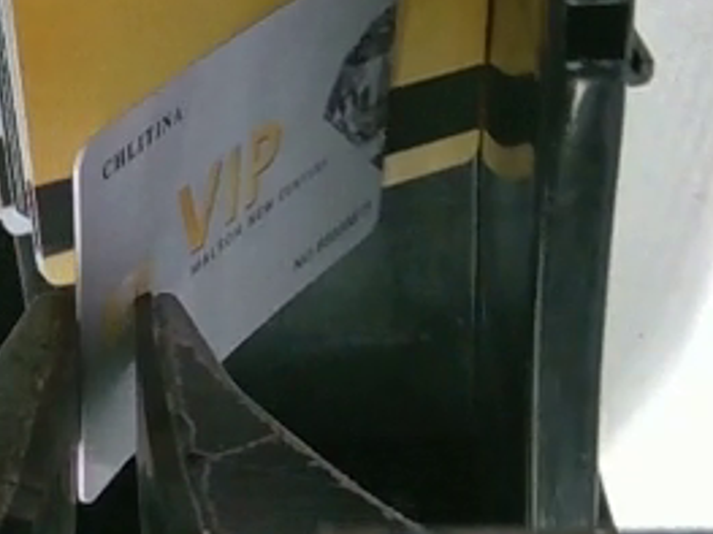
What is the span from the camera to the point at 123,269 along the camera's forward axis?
0.139 m

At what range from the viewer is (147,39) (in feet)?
0.545

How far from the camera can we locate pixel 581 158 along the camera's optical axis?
15.8cm

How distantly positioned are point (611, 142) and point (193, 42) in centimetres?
5.9

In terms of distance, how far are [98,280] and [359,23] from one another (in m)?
0.066

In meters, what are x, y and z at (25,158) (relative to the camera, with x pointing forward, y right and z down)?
(0.169, -0.049, -0.016)

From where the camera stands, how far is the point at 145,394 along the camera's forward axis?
0.395ft

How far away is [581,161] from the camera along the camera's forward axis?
6.25 inches

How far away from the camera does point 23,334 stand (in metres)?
0.122

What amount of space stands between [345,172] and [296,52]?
0.029 m

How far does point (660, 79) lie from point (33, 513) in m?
0.178

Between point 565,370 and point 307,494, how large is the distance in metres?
0.096

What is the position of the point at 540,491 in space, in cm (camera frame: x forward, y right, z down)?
(18.6, 2.6, 3.3)

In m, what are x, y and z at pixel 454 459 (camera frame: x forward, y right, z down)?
(0.263, 0.019, 0.041)

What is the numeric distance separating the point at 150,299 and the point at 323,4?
56 mm

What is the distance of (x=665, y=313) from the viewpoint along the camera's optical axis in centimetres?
25.9

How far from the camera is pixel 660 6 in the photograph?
0.743ft

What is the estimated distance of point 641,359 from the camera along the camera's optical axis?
26.5 cm
